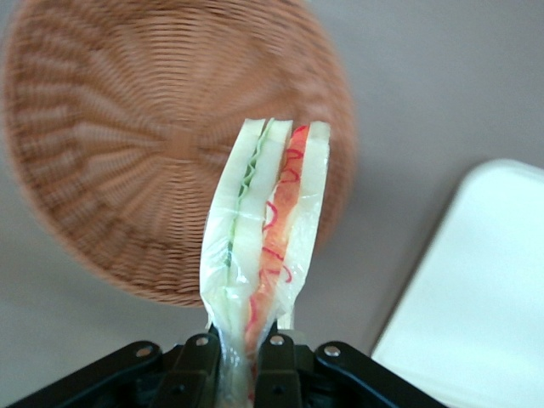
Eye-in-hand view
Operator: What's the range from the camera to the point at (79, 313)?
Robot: roughly 399 mm
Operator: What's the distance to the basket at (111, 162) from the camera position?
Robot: roughly 317 mm
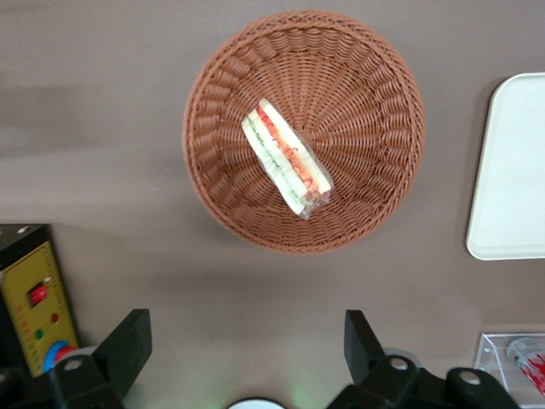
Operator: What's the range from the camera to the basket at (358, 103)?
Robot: roughly 422 mm
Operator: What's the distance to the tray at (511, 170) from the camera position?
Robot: roughly 464 mm
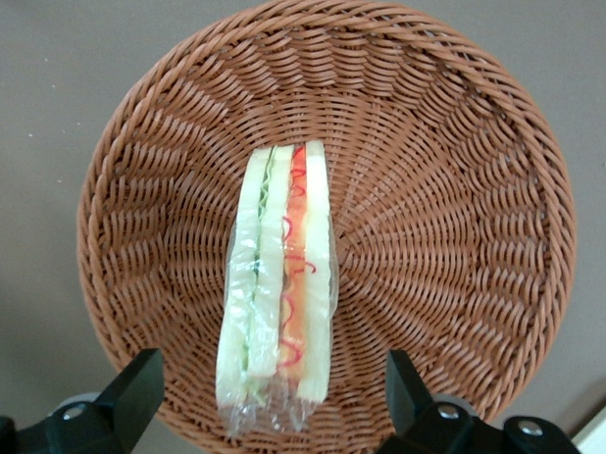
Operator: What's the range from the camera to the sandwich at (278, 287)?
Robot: roughly 178 mm
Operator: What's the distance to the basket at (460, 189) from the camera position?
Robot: roughly 257 mm
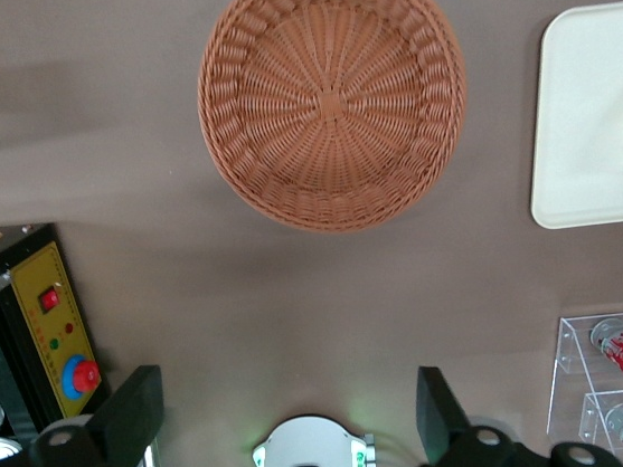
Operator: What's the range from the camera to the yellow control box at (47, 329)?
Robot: roughly 552 mm
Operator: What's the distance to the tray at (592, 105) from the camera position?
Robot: roughly 518 mm
